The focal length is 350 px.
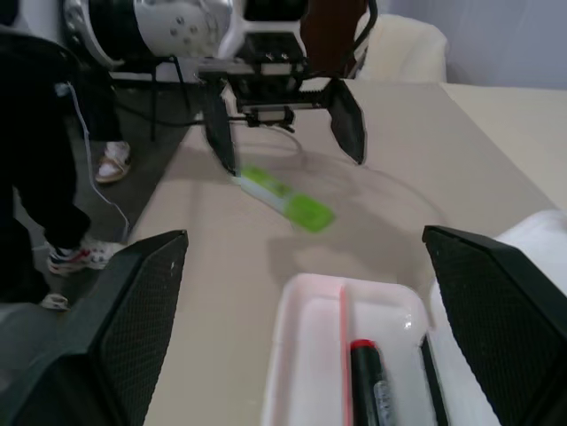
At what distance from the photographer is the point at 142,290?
6.9 cm

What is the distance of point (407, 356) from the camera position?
0.694 ft

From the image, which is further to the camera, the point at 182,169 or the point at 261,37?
the point at 182,169

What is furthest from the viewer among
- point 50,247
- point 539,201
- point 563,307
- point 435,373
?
point 50,247

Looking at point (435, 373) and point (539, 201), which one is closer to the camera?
point (435, 373)

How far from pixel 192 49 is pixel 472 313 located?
11.05 inches

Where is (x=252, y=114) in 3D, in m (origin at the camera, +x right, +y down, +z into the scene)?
(-0.020, -0.075, 0.269)

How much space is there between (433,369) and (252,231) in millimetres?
167

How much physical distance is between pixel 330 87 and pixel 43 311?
1.166 feet

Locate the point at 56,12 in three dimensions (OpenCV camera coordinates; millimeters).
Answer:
(-174, -156, 272)

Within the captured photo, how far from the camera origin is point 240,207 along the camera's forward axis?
1.059 ft

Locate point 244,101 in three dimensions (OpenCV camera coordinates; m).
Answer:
(-0.026, -0.082, 0.260)

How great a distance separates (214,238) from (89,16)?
199 mm

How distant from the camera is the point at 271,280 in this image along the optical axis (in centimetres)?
25.9

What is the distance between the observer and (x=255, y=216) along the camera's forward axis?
0.313 meters

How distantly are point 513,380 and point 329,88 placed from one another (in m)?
0.239

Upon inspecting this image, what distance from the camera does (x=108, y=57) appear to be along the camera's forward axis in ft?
0.952

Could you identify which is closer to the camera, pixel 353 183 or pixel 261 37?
pixel 261 37

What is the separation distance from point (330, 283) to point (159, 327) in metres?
0.174

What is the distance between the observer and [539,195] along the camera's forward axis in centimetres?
36.5

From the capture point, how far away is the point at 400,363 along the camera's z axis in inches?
8.20

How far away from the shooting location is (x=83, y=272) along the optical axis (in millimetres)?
1146

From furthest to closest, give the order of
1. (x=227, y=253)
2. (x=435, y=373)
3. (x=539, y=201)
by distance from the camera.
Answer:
(x=539, y=201) → (x=227, y=253) → (x=435, y=373)
